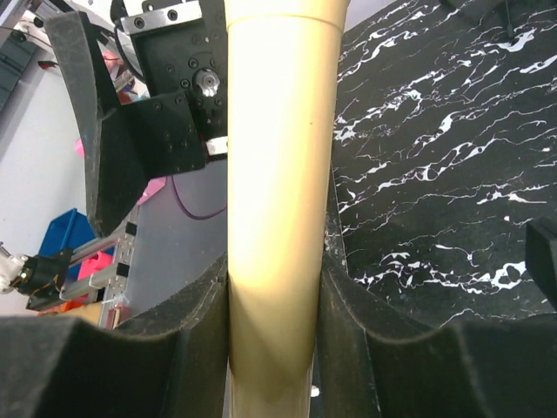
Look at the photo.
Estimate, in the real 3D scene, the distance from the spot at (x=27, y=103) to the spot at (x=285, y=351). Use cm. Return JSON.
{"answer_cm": 279.2}
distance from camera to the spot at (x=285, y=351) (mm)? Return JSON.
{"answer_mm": 111}
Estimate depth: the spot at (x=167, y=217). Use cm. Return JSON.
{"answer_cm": 78.5}
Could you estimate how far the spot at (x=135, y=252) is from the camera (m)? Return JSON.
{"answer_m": 0.806}
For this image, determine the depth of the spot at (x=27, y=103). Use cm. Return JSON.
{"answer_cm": 222.1}
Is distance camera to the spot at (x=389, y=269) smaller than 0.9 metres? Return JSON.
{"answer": true}
